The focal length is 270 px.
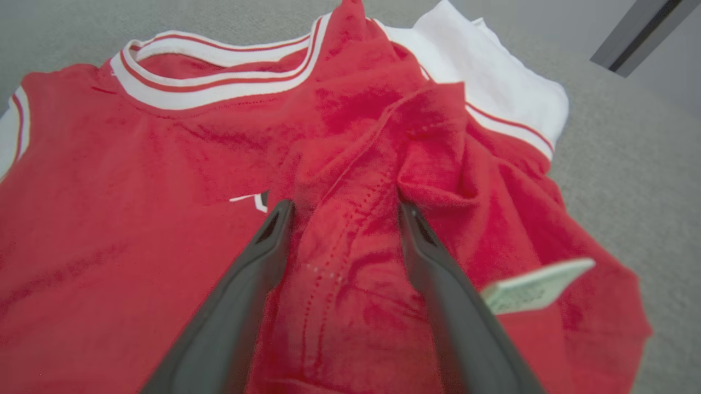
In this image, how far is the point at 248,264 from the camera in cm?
7.4

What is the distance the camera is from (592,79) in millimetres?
195

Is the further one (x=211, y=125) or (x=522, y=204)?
(x=211, y=125)

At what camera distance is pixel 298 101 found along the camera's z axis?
0.459 feet

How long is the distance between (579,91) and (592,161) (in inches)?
2.84

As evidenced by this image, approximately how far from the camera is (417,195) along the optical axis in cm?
10.1

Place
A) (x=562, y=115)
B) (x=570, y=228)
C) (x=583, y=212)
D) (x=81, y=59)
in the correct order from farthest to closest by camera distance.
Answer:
(x=81, y=59), (x=562, y=115), (x=583, y=212), (x=570, y=228)

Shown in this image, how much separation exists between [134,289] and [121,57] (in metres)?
0.149

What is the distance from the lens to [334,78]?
14.3cm

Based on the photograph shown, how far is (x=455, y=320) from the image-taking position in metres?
0.064

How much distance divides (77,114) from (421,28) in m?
0.224

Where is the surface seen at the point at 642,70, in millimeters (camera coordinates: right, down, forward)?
(453, -189, 382)

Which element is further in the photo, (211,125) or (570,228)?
(211,125)

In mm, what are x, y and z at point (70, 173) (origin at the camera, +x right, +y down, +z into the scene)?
(-146, -10, 136)

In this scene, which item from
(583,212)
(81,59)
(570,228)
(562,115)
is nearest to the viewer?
(570,228)

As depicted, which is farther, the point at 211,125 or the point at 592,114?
the point at 592,114

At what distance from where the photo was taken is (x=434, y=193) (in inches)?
3.92

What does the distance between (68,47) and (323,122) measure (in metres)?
0.195

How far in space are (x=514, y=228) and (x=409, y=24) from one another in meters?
0.177

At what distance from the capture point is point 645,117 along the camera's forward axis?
0.177 m

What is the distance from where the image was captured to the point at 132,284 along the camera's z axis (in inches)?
4.28

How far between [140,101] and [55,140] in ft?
0.164

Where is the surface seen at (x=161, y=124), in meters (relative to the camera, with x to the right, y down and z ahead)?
(-0.107, -0.040, 0.152)
